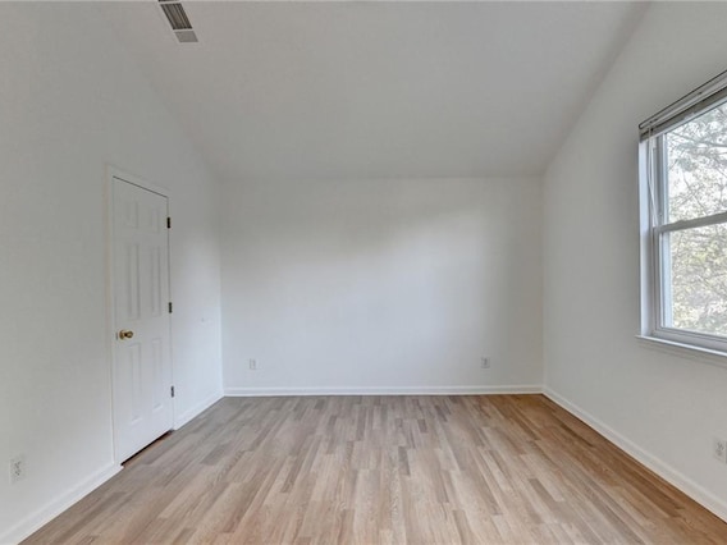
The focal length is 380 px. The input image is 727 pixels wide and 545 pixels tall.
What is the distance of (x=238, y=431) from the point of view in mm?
3253

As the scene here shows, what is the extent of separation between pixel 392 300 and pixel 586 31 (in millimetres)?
2834

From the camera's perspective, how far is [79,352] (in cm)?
233

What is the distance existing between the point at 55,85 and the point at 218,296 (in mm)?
2490

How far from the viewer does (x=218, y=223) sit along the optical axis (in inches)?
169

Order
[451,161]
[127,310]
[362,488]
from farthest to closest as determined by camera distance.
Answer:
1. [451,161]
2. [127,310]
3. [362,488]

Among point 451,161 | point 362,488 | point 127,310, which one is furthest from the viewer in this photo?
point 451,161

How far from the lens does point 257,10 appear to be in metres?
2.57

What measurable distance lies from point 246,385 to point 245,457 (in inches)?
63.0

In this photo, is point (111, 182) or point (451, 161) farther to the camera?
point (451, 161)

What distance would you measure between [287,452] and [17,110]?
267 centimetres

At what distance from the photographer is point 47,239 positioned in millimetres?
2114

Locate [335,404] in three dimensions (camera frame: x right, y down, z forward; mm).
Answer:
(-286, 1367, 3917)

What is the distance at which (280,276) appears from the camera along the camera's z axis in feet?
14.1

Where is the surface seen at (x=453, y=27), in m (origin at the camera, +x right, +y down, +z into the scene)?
(0.64, -1.73, 2.70)

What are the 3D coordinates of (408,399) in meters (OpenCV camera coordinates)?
(0.48, 1.36, 4.07)

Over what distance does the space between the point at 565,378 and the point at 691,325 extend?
158 cm

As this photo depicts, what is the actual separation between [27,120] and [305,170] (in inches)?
96.3

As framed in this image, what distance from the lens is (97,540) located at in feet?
6.12

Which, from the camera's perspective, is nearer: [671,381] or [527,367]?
[671,381]

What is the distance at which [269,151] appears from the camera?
3.84m

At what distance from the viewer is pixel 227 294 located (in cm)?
432

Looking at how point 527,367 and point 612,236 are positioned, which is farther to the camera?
point 527,367
